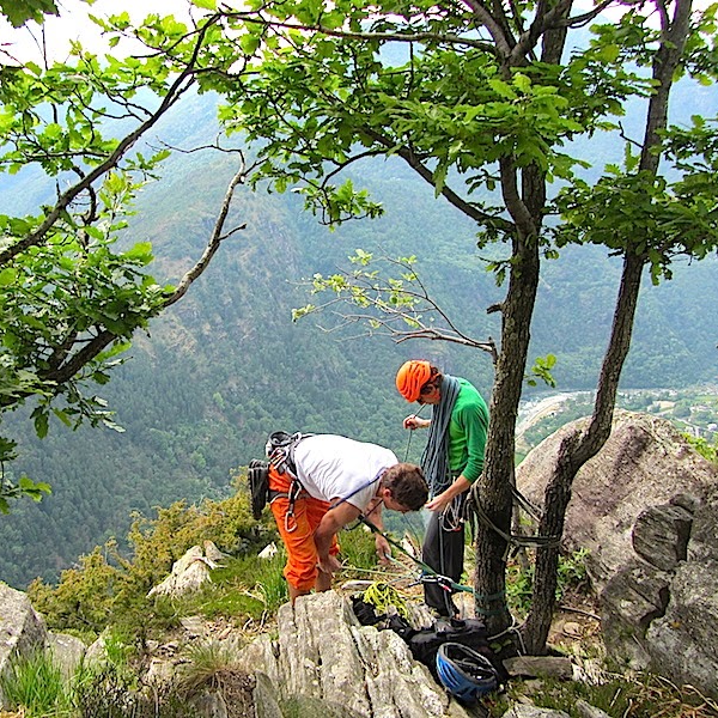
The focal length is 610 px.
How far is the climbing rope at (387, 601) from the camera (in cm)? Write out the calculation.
Opposite edges: (370, 585), (405, 617)
Real span ≈ 34.7 cm
Span in pixels = √((405 - 370)² + (617 - 585)²) = 47 px
Depth = focal length × real span / span in pixels = 610 × 34.7 / 47 = 450.4 cm
